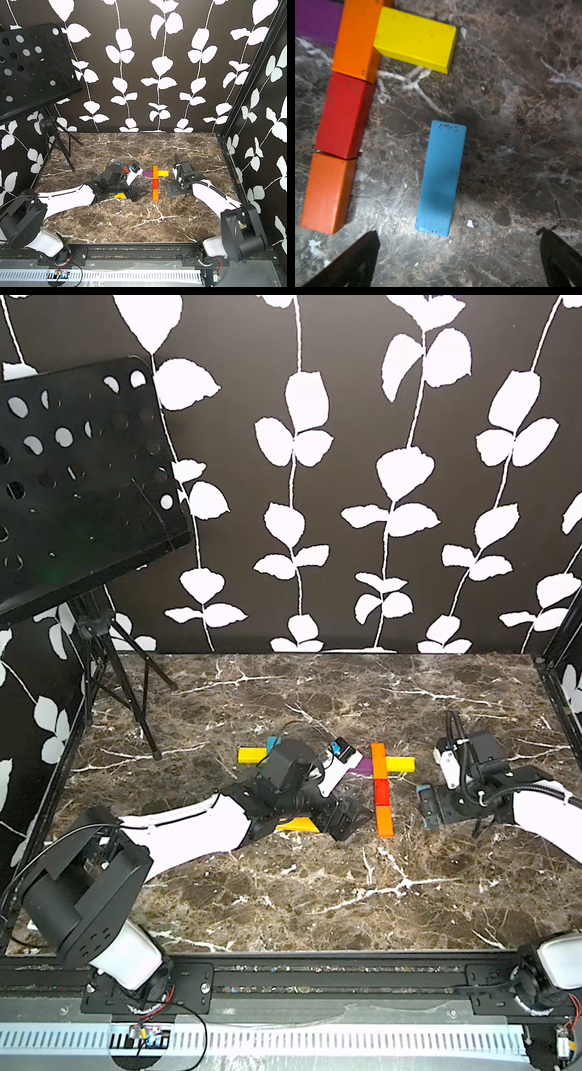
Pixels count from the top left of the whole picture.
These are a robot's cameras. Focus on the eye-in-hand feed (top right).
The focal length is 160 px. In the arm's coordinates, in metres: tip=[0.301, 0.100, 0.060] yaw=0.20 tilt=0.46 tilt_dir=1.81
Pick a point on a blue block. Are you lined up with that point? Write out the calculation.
Blue block: at (441, 177)
Spot straight below the gripper: (458, 207)
Gap right in the image ≈ -0.014 m
Gap up in the image ≈ 0.028 m
Image right, in the arm's axes = (cos(yaw), sin(yaw)) = (cos(0.20), sin(0.20)) = (0.980, 0.199)
Image up, in the arm's axes = (-sin(yaw), cos(yaw)) = (-0.199, 0.980)
Move = gap right × image right + gap up × image up = -0.014 × (0.980, 0.199) + 0.028 × (-0.199, 0.980) = (-0.019, 0.025) m
Goal = tip + move = (0.301, 0.100) + (-0.019, 0.025) = (0.282, 0.125) m
Length of the move = √((-0.019)² + 0.025²) = 0.031 m
Lined up (within 0.02 m)? 0.031 ≥ 0.02, so no
